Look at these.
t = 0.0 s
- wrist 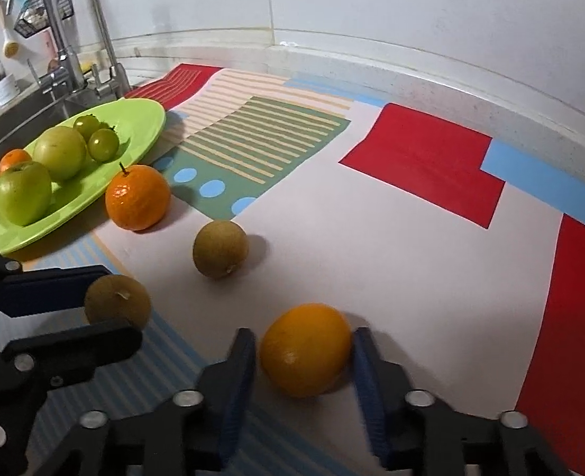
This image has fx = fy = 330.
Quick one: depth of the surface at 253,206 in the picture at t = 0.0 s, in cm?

19.0

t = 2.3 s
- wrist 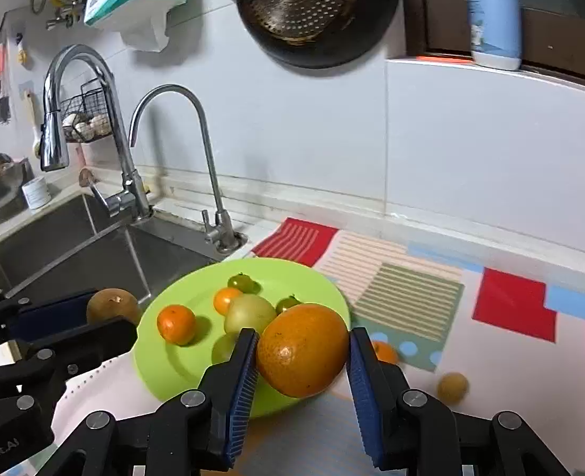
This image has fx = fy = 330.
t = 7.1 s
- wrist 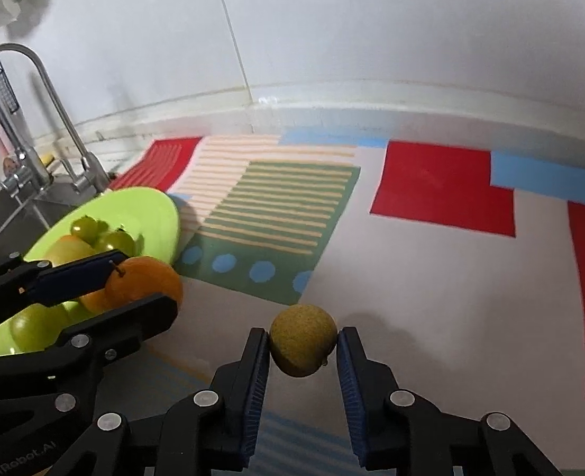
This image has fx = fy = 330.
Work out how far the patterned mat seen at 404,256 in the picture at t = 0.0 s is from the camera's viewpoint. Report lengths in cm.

15.7

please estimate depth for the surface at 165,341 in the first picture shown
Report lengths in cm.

13.4

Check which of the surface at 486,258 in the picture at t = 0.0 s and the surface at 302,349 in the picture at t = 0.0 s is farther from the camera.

surface at 486,258 in the picture at t = 0.0 s

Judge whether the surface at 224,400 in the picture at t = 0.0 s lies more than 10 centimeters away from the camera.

no

